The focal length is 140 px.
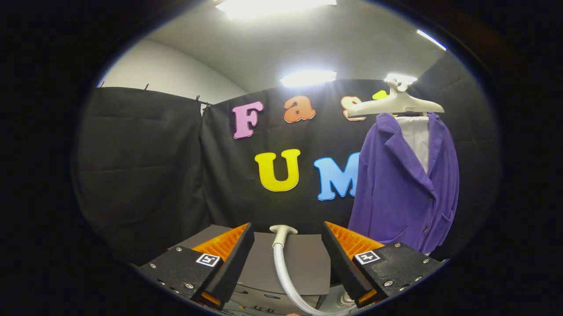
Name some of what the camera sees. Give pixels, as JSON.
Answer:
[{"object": "white inner garment", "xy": [418, 136]}, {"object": "pale plastic hanger", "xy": [396, 104]}, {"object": "black cloth booth wall", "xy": [140, 166]}, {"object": "patch pocket", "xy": [445, 224]}]

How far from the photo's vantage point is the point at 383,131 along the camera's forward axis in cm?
30.0

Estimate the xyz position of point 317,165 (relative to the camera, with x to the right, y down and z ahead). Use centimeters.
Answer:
(19.8, 1.4, 88.9)

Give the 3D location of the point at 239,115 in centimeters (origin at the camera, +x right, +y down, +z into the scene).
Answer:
(-36.0, -43.0, 102.4)

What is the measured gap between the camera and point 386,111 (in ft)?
1.045

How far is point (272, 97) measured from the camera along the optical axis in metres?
1.003

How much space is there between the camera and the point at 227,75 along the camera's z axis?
6.988 feet

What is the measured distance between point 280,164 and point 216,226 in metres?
0.597

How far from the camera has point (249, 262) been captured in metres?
0.323

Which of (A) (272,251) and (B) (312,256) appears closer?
(B) (312,256)

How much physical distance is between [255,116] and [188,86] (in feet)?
4.377

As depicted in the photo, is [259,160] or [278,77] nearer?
[259,160]

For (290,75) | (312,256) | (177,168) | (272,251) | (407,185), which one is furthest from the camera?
(290,75)

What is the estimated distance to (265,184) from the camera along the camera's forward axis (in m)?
0.973

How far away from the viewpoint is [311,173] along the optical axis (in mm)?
905

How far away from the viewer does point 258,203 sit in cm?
97.2

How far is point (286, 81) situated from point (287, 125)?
8.368 ft

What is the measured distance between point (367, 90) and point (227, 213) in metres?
1.551
